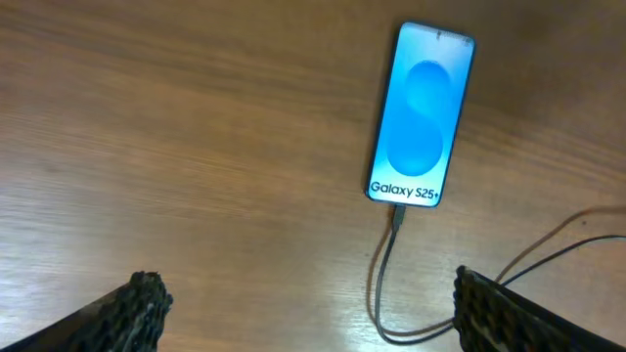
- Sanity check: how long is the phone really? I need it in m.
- 0.157 m.
